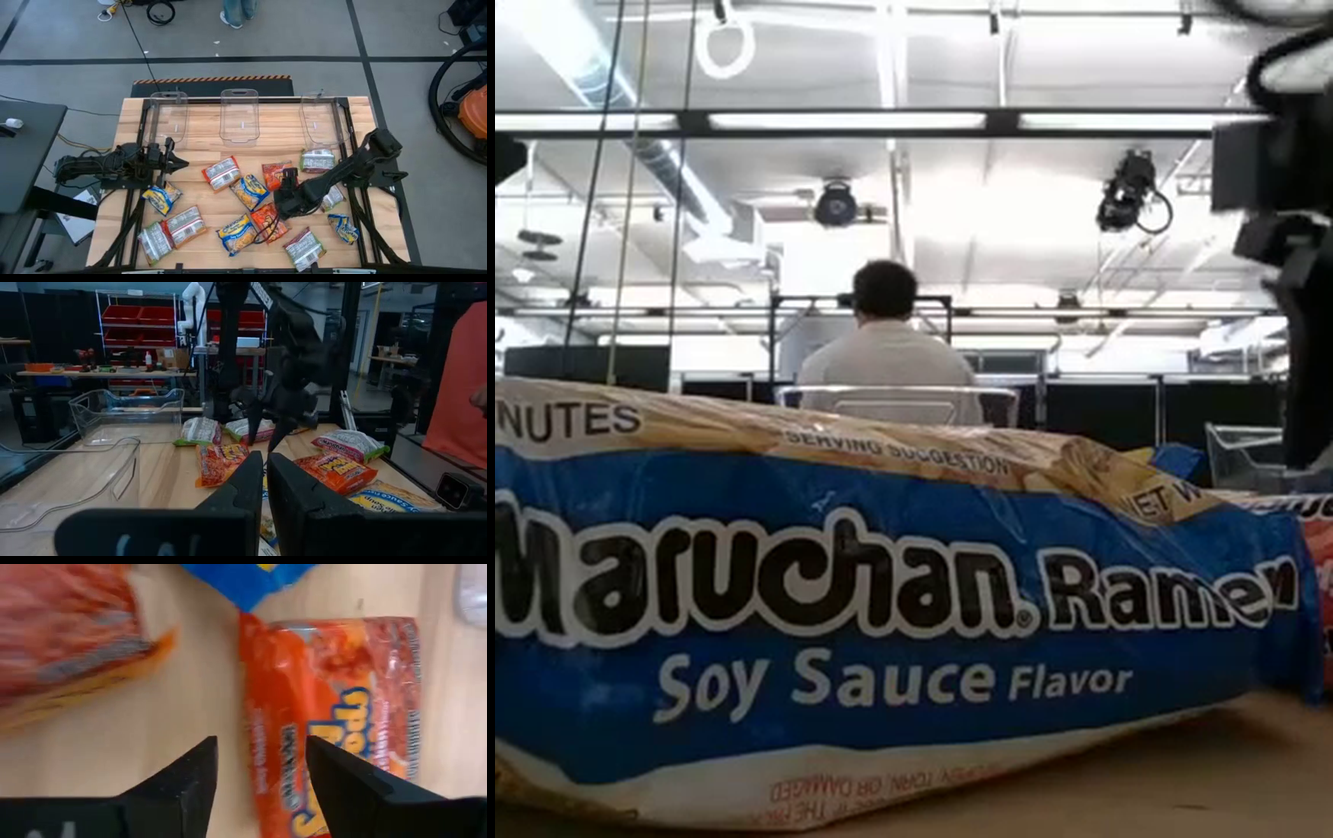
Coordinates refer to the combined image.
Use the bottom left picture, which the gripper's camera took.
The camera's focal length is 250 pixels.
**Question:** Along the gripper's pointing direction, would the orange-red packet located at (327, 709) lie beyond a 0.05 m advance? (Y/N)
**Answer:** N

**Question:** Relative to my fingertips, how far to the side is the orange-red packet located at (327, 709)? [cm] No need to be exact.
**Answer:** right by 3

